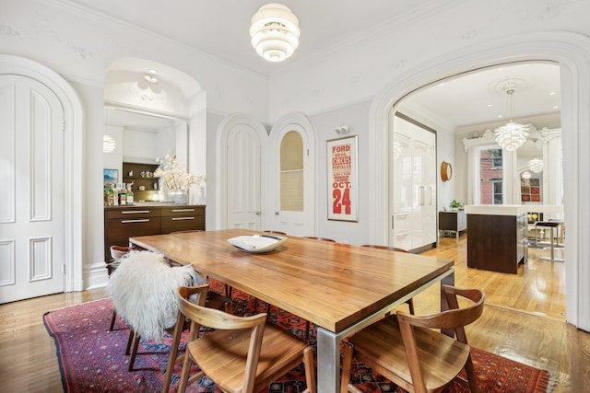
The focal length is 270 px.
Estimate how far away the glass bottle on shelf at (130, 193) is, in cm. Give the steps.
Edge pixels: (129, 182), (130, 204)
Physical size ≈ 30.1 cm
Size in pixels = √((130 − 129)² + (204 − 182)²) = 22 px
Depth = focal length × physical size / size in pixels = 270 × 30.1 / 22 = 369.4 cm
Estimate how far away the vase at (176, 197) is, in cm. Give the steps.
Edge pixels: (167, 197), (188, 197)
Physical size ≈ 32.3 cm
Size in pixels = 188 − 167 = 21 px
Depth = focal length × physical size / size in pixels = 270 × 32.3 / 21 = 415.3 cm
